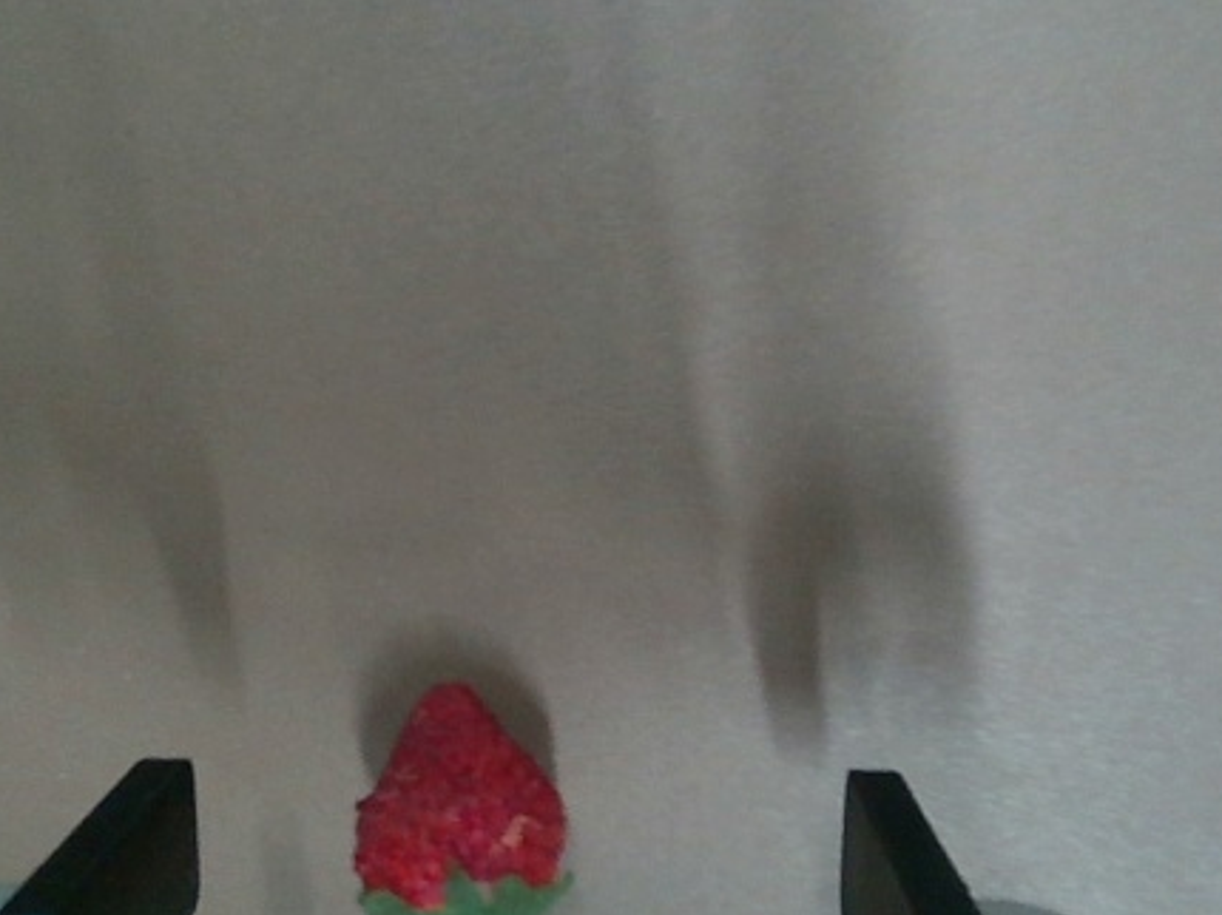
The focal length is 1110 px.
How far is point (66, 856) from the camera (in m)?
0.123
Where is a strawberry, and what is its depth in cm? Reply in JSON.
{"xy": [458, 828], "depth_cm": 15.3}
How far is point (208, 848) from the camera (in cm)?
18.0
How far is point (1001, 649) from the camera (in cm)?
16.1
